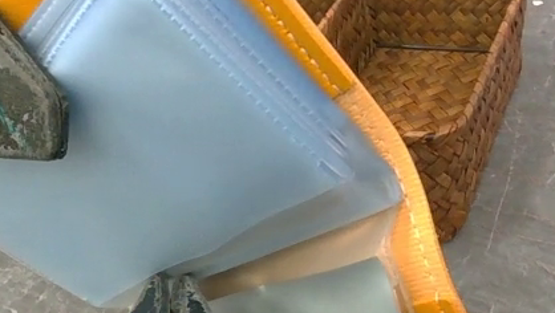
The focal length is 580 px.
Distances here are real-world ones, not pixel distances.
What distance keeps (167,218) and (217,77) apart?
3.6cm

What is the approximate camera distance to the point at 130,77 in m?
0.110

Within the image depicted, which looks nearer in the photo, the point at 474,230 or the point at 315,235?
the point at 315,235

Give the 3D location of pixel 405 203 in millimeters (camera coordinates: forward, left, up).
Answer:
(130, -27, -10)

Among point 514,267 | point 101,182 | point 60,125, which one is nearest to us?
point 60,125

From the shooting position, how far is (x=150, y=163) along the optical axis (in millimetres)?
120

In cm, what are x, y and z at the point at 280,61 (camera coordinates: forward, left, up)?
(11.6, 0.0, 1.8)

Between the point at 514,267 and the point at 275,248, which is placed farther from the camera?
the point at 514,267

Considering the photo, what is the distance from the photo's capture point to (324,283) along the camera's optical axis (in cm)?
13.2

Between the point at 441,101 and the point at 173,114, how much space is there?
13.85 inches

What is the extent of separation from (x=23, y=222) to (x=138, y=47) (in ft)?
0.181

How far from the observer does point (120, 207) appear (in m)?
0.127

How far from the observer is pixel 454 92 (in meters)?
0.442

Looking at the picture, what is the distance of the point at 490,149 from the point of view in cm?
38.4

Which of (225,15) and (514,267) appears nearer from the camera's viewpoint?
(225,15)

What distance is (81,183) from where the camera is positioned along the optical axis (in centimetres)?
12.3

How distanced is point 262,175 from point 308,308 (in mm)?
35

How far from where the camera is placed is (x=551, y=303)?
0.306m

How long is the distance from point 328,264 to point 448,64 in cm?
36.6

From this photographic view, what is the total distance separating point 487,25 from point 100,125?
396 millimetres

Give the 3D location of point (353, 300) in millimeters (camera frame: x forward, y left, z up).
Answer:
(130, -17, -32)

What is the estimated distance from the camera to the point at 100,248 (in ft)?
0.440

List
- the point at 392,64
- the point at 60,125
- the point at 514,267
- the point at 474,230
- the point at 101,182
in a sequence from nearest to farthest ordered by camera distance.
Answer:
the point at 60,125 → the point at 101,182 → the point at 514,267 → the point at 474,230 → the point at 392,64
